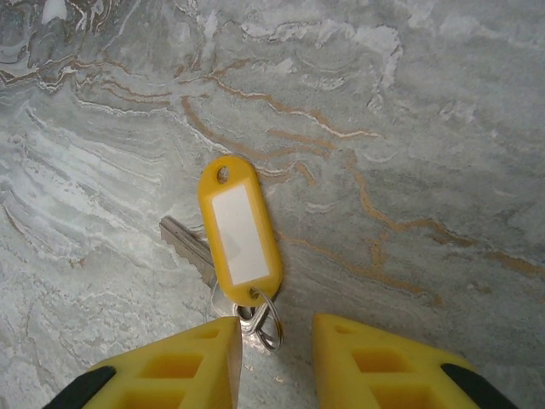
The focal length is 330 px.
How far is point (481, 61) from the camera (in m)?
0.078
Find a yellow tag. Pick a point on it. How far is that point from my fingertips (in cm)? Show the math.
Where the fingertips would meet: at (277, 330), depth ≈ 9.3 cm
Yellow tag: at (237, 223), depth ≈ 10.4 cm
Ahead = object depth − fingertip depth = 10.4 − 9.3 = 1.1 cm
Right of the fingertips ≈ -1.2 cm
Down from the fingertips ≈ -3.0 cm
Straight-line distance = √(ahead² + right² + down²) = √(1.1² + (-1.2)² + (-3.0)²) = 3.4 cm
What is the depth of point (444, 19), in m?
0.082
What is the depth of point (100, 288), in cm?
14.1
